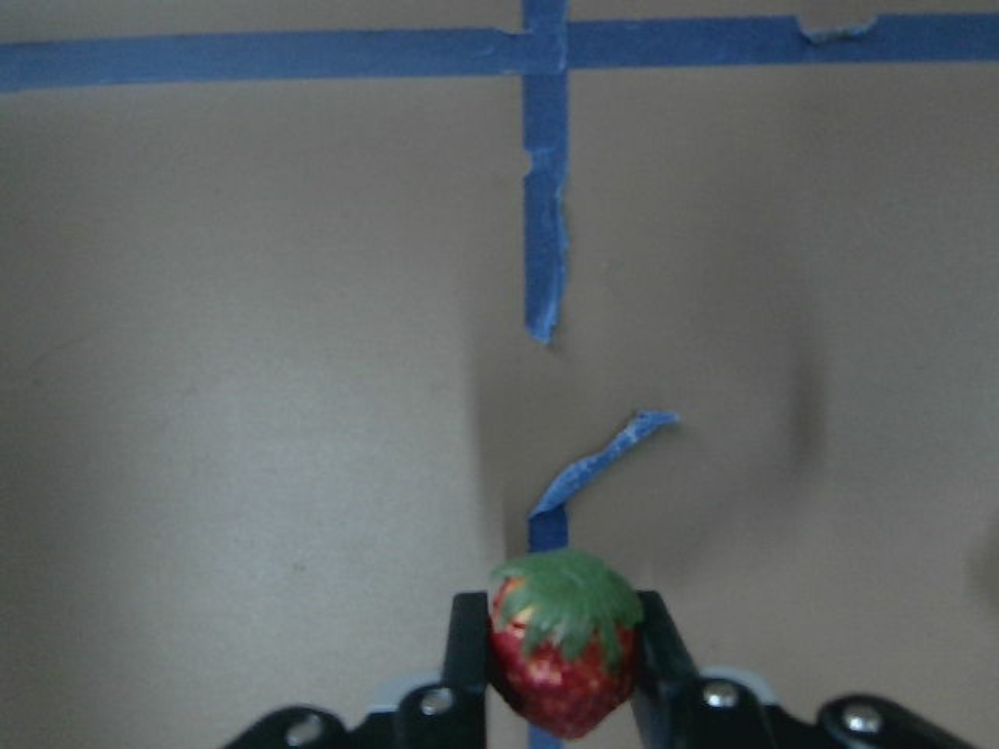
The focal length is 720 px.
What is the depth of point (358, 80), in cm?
15.7
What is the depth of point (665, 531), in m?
0.169
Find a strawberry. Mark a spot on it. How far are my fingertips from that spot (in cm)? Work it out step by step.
Where the fingertips would meet: pixel (556, 638), depth ~ 16.0 cm
Strawberry: pixel (564, 617), depth ~ 13.0 cm
Ahead = object depth - fingertip depth = 13.0 - 16.0 = -3.0 cm
Right of the fingertips ~ -0.1 cm
Down from the fingertips ~ -1.5 cm
Distance = sqrt(ahead**2 + right**2 + down**2) = sqrt((-3.0)**2 + (-0.1)**2 + (-1.5)**2) = 3.4 cm
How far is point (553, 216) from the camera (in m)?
0.160
